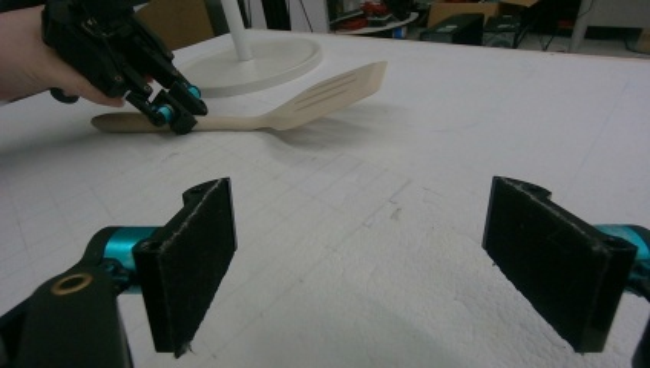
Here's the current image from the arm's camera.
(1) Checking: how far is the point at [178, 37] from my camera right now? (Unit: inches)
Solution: 69.3in.
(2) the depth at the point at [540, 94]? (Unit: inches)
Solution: 10.2in.
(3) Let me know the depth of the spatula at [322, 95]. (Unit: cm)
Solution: 25.9cm.
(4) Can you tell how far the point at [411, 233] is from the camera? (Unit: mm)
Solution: 165mm.
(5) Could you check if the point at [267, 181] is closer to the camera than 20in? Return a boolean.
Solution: True
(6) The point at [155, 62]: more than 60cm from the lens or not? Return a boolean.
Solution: False
